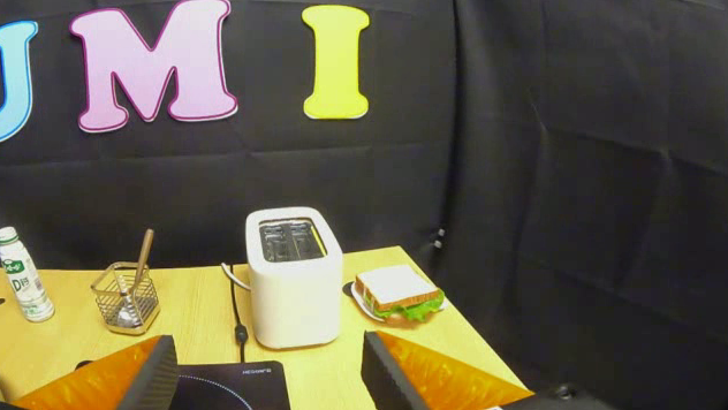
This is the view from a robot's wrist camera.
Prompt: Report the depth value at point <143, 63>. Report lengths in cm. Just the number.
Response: 65.4

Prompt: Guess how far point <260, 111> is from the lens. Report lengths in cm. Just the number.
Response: 80.8

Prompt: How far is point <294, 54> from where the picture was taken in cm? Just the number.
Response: 79.3

